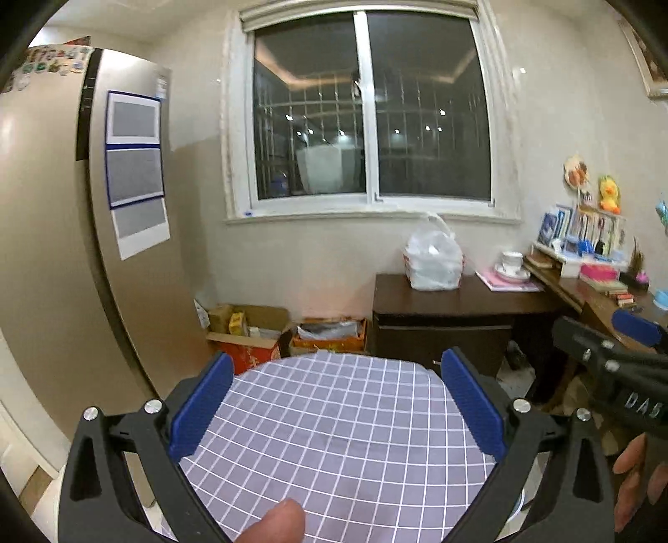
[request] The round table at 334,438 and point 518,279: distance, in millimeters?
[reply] It comes to 1121 millimeters.
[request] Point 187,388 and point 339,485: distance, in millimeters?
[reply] It comes to 345 millimeters.
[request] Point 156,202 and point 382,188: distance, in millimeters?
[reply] It comes to 1058 millimeters.
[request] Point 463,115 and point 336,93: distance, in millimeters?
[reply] It comes to 683 millimeters.
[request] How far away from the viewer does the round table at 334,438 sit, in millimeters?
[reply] It's 377 millimeters away.
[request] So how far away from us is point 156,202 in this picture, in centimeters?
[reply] It's about 81.6 centimeters away.
